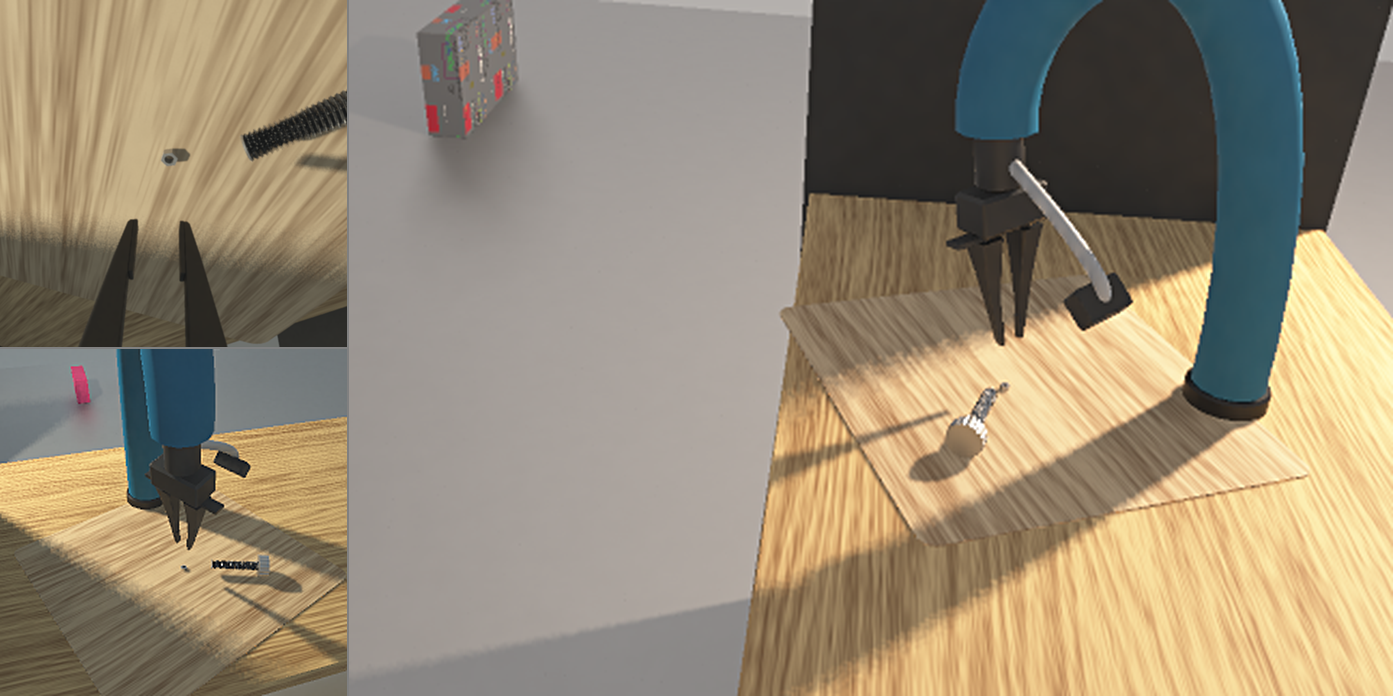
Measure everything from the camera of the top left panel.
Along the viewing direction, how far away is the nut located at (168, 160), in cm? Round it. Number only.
18
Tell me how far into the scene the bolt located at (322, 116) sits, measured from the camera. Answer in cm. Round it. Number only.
13
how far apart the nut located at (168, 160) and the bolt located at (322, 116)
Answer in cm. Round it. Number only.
9
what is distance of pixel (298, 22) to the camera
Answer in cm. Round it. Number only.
13
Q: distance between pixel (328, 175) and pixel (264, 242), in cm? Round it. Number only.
7
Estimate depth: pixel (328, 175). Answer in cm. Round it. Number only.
18
